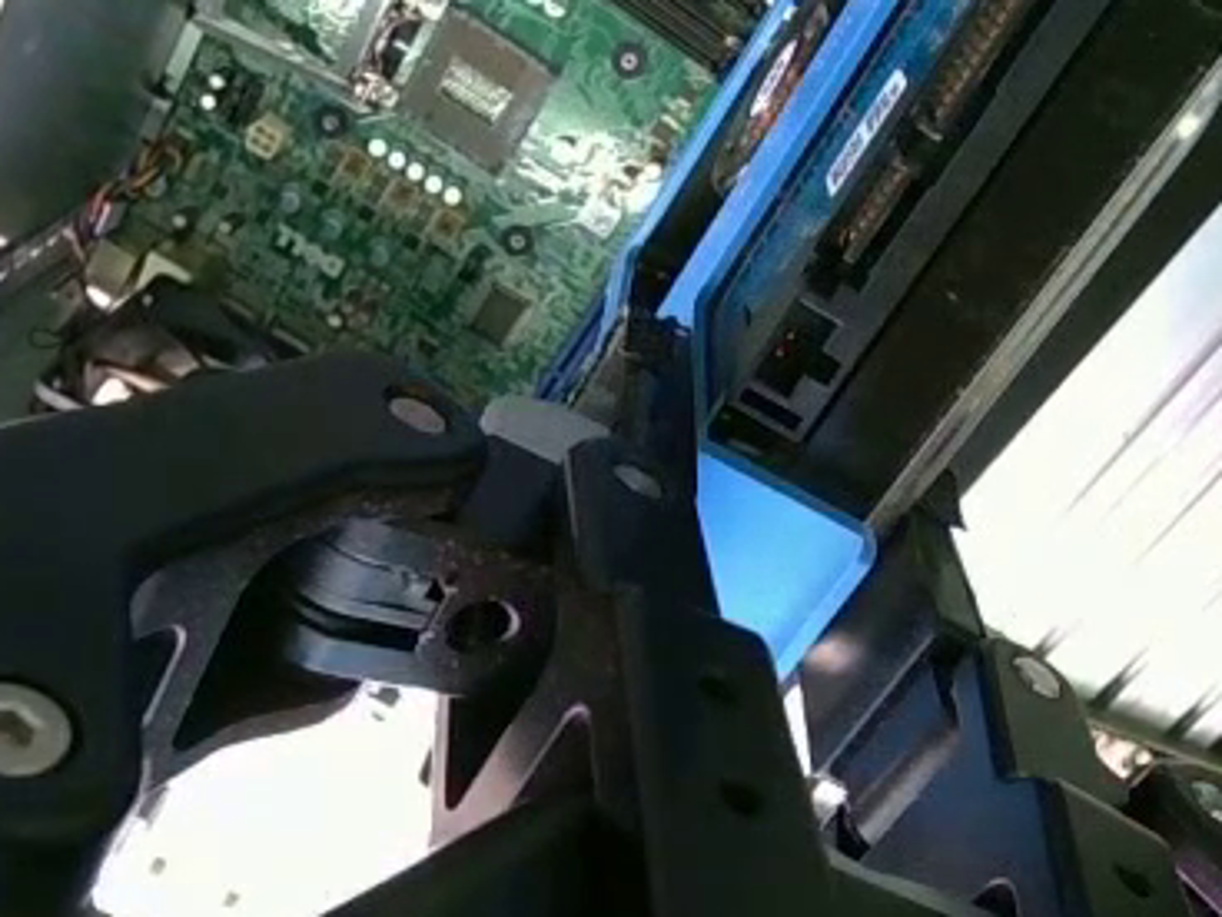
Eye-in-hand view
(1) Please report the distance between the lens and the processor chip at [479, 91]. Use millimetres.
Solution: It's roughly 445 mm from the lens.
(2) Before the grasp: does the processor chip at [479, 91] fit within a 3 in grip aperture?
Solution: Yes.
